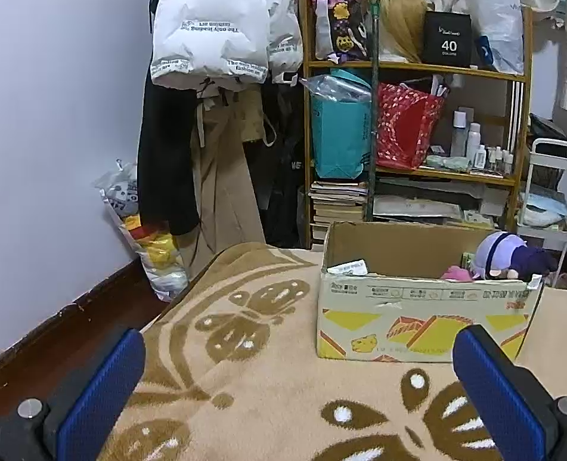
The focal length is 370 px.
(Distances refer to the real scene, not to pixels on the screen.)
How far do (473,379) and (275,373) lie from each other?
31.4cm

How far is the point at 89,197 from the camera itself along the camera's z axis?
3.558 feet

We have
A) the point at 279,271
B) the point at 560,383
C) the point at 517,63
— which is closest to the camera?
the point at 560,383

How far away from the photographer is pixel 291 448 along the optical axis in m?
0.290

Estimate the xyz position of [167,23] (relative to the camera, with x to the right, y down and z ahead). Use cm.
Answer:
(-27.7, -48.2, 73.6)

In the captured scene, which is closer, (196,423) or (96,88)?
(196,423)

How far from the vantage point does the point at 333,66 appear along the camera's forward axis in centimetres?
101.9

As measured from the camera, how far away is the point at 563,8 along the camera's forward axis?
0.799 metres

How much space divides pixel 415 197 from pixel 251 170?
0.555m

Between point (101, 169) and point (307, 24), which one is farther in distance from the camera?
point (101, 169)

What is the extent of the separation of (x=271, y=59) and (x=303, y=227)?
1.876 feet

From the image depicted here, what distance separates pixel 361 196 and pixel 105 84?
0.912 metres

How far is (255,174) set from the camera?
1249 millimetres

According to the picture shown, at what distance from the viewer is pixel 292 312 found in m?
0.475

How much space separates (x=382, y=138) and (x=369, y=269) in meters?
0.677

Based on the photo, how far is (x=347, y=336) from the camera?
373 millimetres

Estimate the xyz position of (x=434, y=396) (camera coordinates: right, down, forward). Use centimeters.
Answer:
(15.4, 17.2, 33.0)

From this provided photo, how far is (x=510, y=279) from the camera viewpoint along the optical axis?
0.316 m

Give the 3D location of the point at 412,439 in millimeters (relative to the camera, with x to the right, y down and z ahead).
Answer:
(118, 195, 287)

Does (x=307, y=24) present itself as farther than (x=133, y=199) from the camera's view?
No

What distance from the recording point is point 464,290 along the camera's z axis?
0.326 m

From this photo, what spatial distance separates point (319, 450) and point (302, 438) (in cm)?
2.0

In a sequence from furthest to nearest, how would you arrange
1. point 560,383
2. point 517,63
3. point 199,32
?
point 517,63
point 199,32
point 560,383
